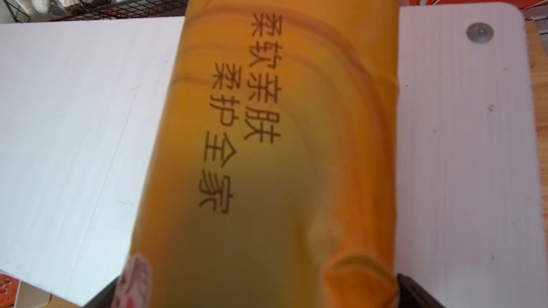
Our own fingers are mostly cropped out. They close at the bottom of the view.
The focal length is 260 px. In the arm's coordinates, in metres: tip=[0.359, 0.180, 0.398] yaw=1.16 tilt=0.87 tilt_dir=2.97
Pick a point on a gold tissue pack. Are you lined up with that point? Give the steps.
Gold tissue pack: at (278, 121)
Where the gripper would land if lowered vertically: (288, 282)
Offset right in the image ≈ 0.013 m (measured parallel to the ground, though from here the point appears left of the landing spot)
Offset up in the image ≈ 0.045 m
Image right, in the arm's axes = (cos(yaw), sin(yaw)) = (cos(1.16), sin(1.16)) = (0.399, 0.917)
Image up, in the arm's axes = (-sin(yaw), cos(yaw)) = (-0.917, 0.399)
Move = offset right * image right + offset up * image up = 0.013 * (0.399, 0.917) + 0.045 * (-0.917, 0.399) = (-0.036, 0.030) m
New position = tip + move = (0.359, 0.180) + (-0.036, 0.030) = (0.323, 0.210) m
Distance to move = sqrt((-0.036)^2 + 0.030^2) = 0.047 m
Lined up (within 0.02 m)? 0.047 >= 0.02, so no
